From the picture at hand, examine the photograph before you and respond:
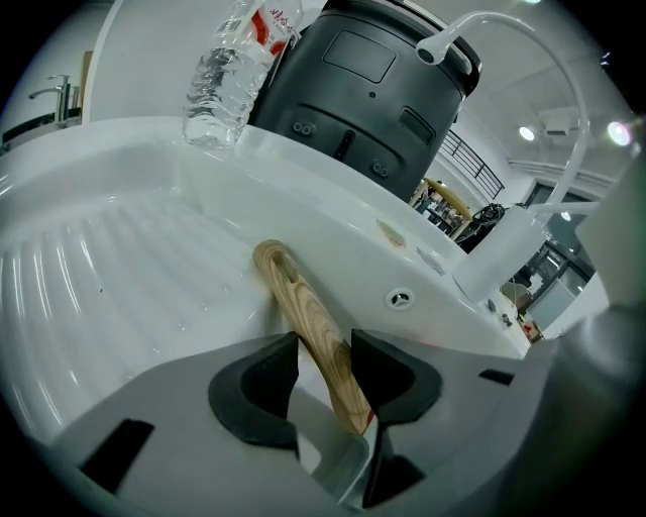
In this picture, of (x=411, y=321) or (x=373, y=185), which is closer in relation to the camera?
(x=411, y=321)

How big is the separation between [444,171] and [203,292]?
21.229 ft

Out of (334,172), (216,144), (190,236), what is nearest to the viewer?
(190,236)

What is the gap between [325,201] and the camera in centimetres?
12.8

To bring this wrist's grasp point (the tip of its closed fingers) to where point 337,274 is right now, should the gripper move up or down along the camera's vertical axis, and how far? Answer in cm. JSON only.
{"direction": "up", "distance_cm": 3.9}

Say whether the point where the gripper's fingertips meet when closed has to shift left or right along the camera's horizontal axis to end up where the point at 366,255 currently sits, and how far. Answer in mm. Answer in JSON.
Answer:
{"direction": "right", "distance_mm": 26}

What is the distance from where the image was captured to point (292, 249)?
0.409ft

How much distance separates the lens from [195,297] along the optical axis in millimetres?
74

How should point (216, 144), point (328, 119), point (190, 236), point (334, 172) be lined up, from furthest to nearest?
point (328, 119) > point (334, 172) > point (216, 144) > point (190, 236)

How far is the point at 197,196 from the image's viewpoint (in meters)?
0.119

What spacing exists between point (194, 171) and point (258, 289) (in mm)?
137

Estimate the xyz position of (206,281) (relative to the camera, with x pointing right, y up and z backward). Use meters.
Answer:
(-0.075, -0.016, -0.083)

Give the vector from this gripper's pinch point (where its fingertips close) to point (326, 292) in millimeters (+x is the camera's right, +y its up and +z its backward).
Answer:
(-6, 22, -24)

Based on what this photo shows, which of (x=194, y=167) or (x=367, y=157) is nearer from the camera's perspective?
(x=194, y=167)

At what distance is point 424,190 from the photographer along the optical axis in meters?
0.699

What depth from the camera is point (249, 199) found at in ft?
0.377

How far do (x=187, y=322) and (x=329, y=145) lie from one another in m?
0.436

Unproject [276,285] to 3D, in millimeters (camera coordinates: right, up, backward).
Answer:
(-32, -19, -98)

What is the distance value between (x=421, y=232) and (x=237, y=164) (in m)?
0.216

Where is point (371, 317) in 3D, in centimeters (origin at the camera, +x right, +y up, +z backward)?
(4.6, -5.9, -13.8)

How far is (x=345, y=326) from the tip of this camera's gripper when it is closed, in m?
0.043

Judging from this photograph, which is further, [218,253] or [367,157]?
[367,157]

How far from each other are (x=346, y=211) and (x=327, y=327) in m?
0.096

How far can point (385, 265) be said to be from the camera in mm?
119

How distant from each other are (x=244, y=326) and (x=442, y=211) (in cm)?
489.8

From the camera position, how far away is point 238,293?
0.089 meters

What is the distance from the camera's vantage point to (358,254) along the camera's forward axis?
0.119 metres
